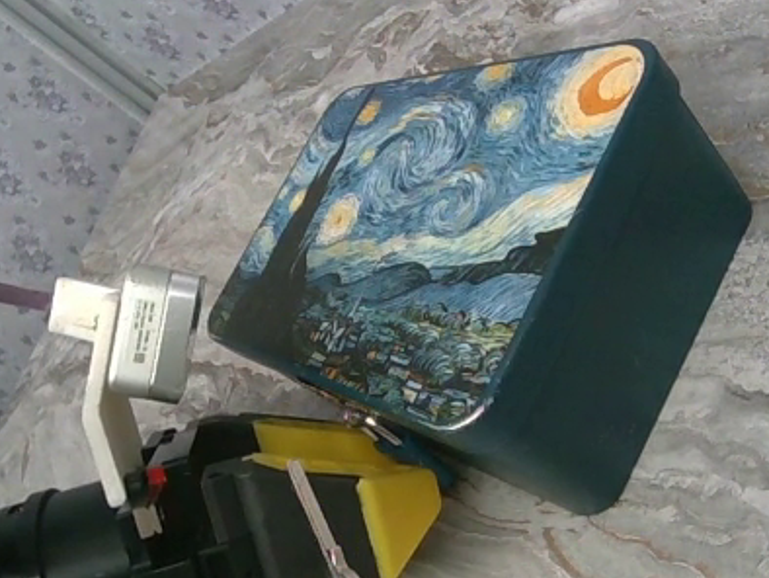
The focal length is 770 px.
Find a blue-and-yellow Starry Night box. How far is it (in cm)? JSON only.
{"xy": [486, 256], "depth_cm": 21.3}
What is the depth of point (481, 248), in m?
0.217
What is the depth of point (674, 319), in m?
0.237
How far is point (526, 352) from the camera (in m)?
0.193
